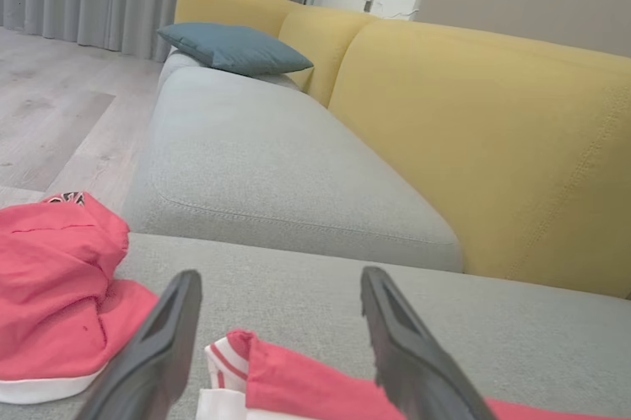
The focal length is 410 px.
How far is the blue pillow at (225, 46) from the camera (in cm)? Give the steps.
Physical size ≈ 64.3 cm
Opposite edges: (159, 31), (312, 66)
Size in pixels = sqrt((312 - 159)^2 + (66 - 31)^2) = 157 px
Depth = focal length * physical size / size in pixels = 410 * 64.3 / 157 = 167.9 cm
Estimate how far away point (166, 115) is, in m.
0.899
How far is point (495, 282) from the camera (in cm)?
51.8
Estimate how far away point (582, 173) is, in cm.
60.2
